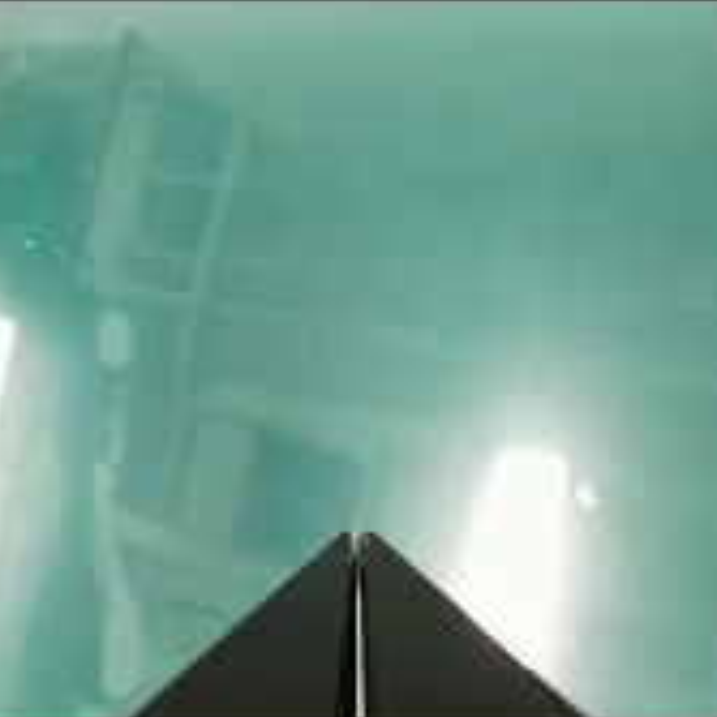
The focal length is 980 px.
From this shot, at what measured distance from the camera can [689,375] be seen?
0.37 m

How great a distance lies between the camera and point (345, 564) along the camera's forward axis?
0.488 feet

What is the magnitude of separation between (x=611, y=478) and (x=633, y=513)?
0.59 inches

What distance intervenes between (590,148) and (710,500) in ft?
0.49

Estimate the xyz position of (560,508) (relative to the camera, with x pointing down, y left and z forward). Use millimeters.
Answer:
(58, -78, 381)

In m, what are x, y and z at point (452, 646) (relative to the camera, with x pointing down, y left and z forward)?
(0.035, -0.012, 0.119)

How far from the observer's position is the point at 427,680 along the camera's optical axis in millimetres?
110

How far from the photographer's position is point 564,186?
1.342 feet

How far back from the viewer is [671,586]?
0.36 metres

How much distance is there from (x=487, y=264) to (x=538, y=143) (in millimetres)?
55

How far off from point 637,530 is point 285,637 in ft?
0.89

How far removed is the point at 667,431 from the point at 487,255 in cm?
10.4

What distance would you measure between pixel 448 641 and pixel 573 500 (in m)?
0.27

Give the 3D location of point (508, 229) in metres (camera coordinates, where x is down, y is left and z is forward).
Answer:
(-0.053, -0.062, 0.415)

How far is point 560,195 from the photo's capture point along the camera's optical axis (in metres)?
0.41

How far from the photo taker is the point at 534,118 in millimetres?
424

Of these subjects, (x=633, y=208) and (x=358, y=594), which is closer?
(x=358, y=594)

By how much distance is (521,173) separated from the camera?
419 mm

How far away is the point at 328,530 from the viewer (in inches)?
16.70

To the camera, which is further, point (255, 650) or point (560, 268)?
point (560, 268)
